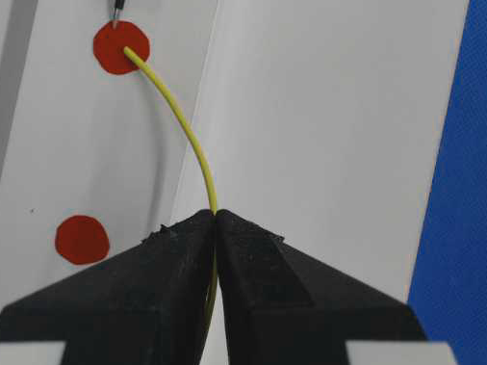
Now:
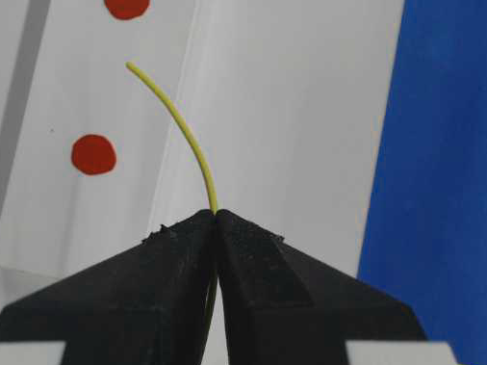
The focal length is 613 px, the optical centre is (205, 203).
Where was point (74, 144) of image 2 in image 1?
[59, 228]
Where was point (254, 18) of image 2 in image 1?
[279, 57]
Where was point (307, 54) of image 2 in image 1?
[343, 101]
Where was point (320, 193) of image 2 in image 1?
[353, 267]
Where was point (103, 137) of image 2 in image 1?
[94, 218]
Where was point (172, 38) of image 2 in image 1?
[179, 96]
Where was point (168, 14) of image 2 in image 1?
[174, 67]
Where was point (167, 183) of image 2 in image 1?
hidden
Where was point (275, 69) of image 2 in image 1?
[304, 120]
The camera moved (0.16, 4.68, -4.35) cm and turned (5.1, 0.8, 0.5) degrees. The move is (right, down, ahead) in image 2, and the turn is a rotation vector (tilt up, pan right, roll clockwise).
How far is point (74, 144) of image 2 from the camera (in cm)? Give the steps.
In image 1: (59, 228)
Lens distortion: small
Without the rotation = (59, 228) rotated by (-5.1, -0.8, -0.5) degrees = (49, 285)
Parallax in y = 285 - 144 = 141 px
Pixels from centre = 285 - 203 = 82 px
Depth = (focal length × move down - pixels from centre × move ahead) / parallax = (613 × 4.68 - 82 × (-4.35)) / 141 = (2868.84 - (-356.7)) / 141 = 3225.54 / 141 = 22.9 cm
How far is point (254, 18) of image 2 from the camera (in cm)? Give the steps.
In image 1: (279, 57)
Lens distortion: small
Without the rotation = (279, 57) rotated by (-5.1, -0.8, -0.5) degrees = (268, 113)
Parallax in y = 113 - 18 = 95 px
Pixels from centre = 113 - 203 = -90 px
Depth = (focal length × move down - pixels from centre × move ahead) / parallax = (613 × 4.68 - (-90) × (-4.35)) / 95 = (2868.84 - 391.5) / 95 = 2477.34 / 95 = 26.1 cm
